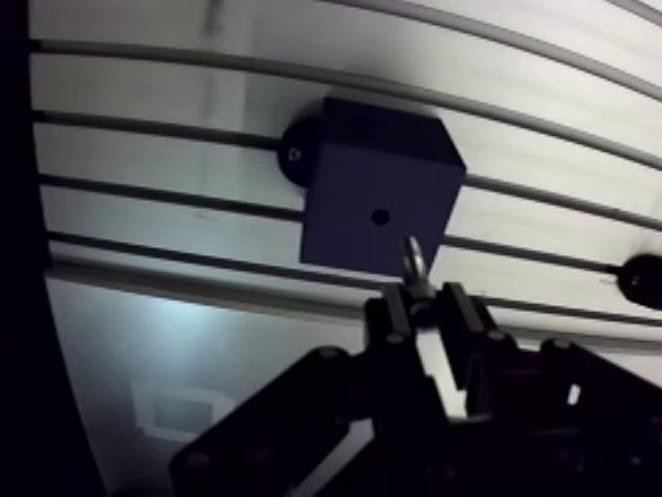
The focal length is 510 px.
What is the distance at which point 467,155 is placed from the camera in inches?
12.58

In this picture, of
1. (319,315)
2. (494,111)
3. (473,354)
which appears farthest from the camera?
(319,315)

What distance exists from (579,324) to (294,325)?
254mm

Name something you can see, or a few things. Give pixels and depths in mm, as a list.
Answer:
- slotted aluminium worktop (172, 159): 320 mm
- single matte blue block (377, 179): 252 mm

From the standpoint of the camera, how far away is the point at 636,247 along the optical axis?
36.3 cm

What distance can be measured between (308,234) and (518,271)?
19.1 cm

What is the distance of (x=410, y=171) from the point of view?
25.0 centimetres

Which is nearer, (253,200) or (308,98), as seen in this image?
(308,98)

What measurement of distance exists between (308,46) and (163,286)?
210 millimetres

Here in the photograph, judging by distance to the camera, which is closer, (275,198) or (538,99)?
(538,99)

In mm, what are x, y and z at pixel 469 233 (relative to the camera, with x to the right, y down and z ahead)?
(99, -11, 355)

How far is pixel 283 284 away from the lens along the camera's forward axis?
383 millimetres

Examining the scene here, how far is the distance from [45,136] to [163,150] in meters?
0.089

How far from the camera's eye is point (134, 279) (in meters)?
0.373

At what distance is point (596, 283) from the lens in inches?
15.13

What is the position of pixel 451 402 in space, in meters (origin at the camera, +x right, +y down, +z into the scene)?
(0.114, 0.146, 0.457)

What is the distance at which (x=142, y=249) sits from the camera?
1.210ft

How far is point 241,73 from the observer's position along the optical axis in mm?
287
